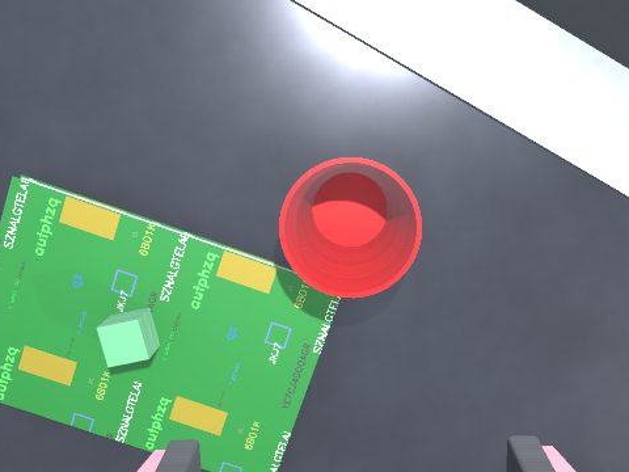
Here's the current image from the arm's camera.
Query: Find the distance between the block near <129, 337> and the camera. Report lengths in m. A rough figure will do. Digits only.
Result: 0.46
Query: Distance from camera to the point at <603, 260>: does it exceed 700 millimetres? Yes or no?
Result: no
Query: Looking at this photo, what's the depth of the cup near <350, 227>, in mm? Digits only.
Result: 473
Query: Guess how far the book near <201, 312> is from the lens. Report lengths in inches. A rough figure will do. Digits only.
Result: 19
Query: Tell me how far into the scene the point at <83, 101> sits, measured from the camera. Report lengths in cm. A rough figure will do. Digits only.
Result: 47
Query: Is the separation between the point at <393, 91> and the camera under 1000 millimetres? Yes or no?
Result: yes
